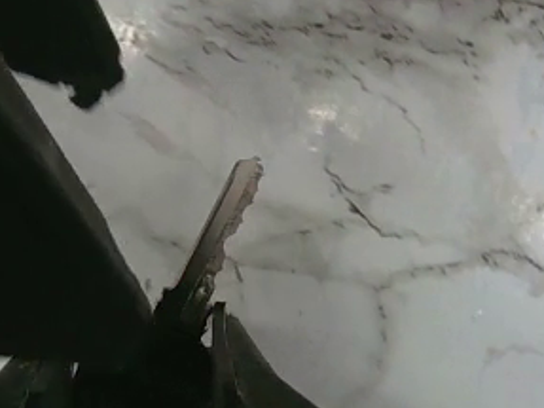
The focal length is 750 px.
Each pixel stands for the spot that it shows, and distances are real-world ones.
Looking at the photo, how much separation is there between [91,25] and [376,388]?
124mm

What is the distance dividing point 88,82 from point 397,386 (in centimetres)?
11.8

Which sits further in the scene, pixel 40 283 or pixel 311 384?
pixel 311 384

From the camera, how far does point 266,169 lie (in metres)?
0.220

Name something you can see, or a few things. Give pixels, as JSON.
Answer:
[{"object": "silver key blade", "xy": [222, 217]}]

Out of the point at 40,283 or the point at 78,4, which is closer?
the point at 40,283

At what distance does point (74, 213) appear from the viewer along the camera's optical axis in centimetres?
8.4

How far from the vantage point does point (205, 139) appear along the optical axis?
0.735 ft

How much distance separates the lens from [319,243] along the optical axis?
0.217 metres

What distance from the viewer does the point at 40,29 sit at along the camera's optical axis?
154 millimetres

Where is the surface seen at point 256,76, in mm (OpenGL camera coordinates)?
(-5, 37, -223)

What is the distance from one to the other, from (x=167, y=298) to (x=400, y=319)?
86mm

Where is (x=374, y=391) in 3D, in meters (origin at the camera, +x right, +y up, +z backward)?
(0.028, -0.053, -0.211)

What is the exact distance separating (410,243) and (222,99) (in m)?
0.069

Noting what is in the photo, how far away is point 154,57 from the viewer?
22.8 centimetres

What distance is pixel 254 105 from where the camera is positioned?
0.222 metres

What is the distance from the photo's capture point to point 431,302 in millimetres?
210

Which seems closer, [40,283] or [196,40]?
[40,283]
